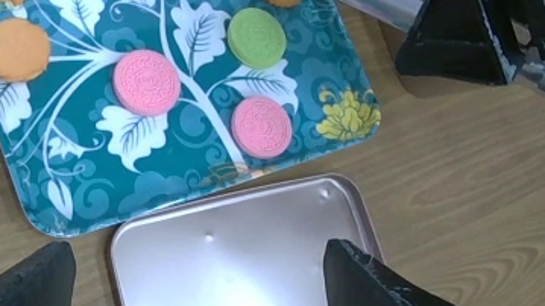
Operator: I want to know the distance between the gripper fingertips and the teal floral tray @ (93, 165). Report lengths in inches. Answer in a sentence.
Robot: The distance separating the teal floral tray from the fingertips is 8.8 inches.
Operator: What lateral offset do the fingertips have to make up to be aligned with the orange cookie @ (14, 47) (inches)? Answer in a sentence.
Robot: In the left-right direction, the orange cookie @ (14, 47) is displaced from the claw by 4.3 inches left.
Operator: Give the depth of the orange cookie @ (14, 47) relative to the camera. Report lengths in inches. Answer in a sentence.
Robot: The orange cookie @ (14, 47) lies at roughly 13.7 inches from the camera.
